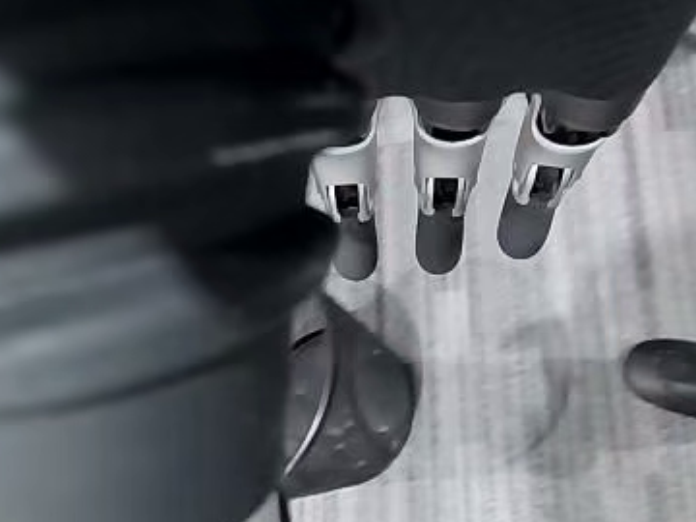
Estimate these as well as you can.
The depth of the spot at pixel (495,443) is 559mm.
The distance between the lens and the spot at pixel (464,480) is 560mm.
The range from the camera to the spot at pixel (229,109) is 51mm.
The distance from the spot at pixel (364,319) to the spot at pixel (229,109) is 599mm.
